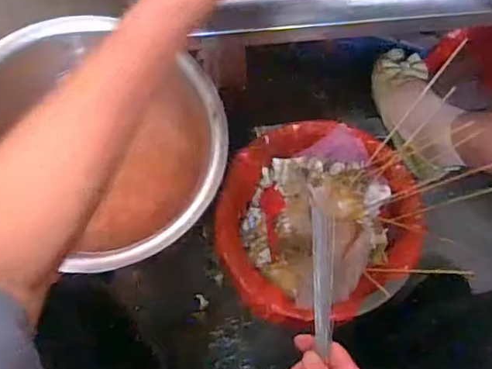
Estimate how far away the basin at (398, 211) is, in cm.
71.0
